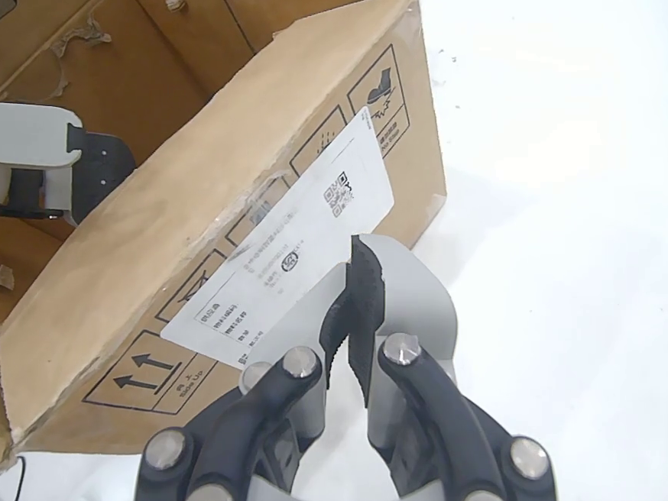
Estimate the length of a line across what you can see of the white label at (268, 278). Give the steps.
Physical size ≈ 12.6 cm
Edges: (201, 353), (381, 154)
Size in the image = √((381 - 201)² + (353 - 154)²) = 268 px
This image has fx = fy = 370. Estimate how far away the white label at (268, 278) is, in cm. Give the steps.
Distance from the camera = focal length · physical size / size in the image = 370 · 12.6 / 268 = 17.4 cm
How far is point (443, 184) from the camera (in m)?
0.268
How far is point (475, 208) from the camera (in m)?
0.278
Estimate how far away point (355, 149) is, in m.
0.169
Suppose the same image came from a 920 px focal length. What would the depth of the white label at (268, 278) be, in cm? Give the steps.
Distance from the camera = focal length · physical size / size in the image = 920 · 12.6 / 268 = 43.3 cm
